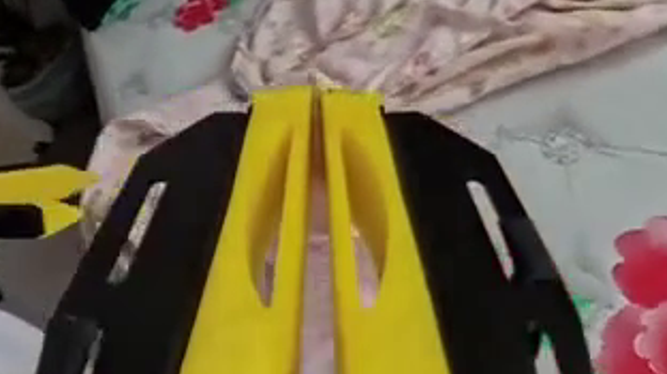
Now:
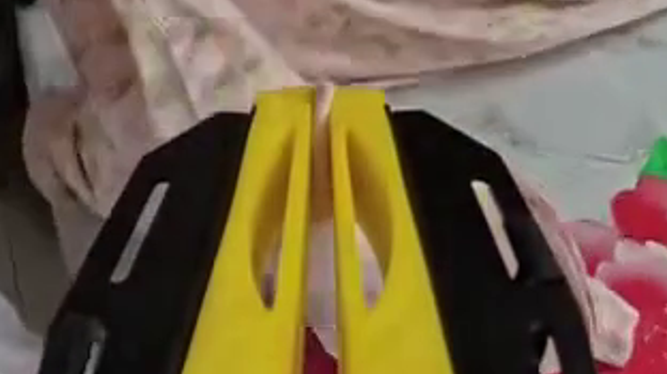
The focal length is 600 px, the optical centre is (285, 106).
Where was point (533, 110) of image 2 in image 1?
[604, 110]
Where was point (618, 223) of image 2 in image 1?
out of view
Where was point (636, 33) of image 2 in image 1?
out of view
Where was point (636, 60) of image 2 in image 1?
out of view
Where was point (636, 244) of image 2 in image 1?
out of view
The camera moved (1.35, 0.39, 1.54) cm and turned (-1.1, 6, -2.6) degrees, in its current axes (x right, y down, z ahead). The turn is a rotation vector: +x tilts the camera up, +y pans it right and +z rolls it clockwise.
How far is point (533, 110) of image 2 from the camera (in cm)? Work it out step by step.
Match in image 1: (604, 110)
Lens distortion: too large to triangulate
Estimated depth ≈ 56.2 cm
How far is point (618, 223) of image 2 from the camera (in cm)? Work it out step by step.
Match in image 1: out of view, so can't triangulate
Estimated depth ≈ 45.8 cm
